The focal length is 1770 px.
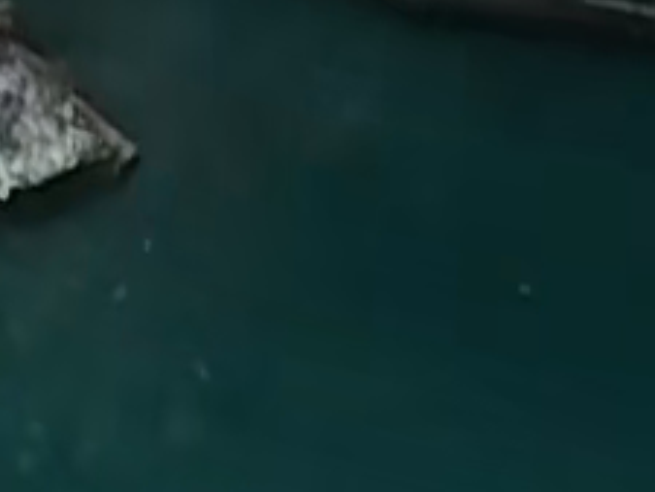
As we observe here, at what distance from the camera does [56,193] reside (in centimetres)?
48.6

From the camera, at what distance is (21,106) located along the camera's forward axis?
1.635ft

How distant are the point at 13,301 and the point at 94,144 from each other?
6.3 cm

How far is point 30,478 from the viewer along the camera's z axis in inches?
16.14

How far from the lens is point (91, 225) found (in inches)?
19.12

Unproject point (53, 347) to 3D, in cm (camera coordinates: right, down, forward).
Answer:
(-6.9, 2.6, 44.5)

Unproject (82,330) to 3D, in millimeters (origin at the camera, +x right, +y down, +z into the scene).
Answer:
(-63, 22, 454)

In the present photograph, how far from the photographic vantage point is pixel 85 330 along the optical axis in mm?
453

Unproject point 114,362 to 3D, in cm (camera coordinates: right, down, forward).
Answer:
(-5.3, 2.9, 44.5)

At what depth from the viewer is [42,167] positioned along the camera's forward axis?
48.3 cm

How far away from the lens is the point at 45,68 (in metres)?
0.53

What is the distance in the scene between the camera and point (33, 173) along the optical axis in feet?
1.58

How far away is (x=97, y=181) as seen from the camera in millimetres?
497
